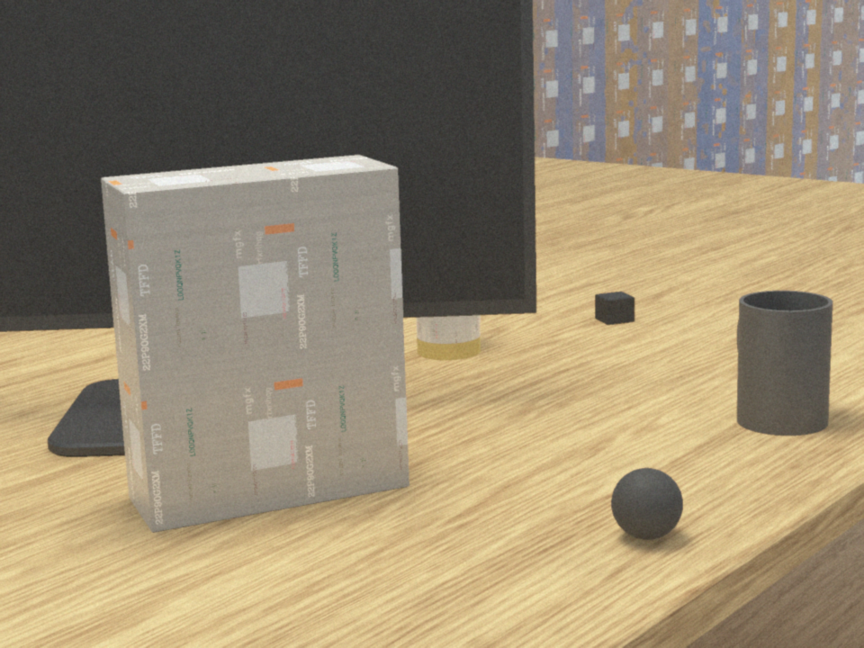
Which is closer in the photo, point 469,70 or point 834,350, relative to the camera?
point 469,70

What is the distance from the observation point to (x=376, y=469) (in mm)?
972

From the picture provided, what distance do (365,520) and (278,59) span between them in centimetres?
35.4

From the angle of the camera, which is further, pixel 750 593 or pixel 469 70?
pixel 469 70

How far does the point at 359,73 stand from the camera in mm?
1078

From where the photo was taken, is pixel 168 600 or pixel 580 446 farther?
pixel 580 446

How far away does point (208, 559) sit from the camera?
878 millimetres

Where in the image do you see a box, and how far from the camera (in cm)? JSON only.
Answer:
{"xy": [257, 336], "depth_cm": 91.9}

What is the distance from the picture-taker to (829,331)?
3.467ft

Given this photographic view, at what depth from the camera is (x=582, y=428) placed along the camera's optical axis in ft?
3.580

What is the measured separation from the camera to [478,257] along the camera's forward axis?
1.114m

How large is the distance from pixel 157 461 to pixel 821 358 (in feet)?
1.552

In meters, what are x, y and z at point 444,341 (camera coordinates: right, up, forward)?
(0.010, -0.015, 1.277)

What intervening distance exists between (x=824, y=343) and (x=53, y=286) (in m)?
0.569

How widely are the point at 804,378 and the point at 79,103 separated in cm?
55.9

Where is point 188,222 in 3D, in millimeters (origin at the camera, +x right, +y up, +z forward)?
(-146, 61, 886)

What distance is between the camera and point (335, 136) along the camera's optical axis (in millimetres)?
1089

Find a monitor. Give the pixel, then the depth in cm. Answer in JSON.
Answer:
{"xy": [262, 107], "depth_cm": 108.3}

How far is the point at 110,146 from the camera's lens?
108.8 centimetres
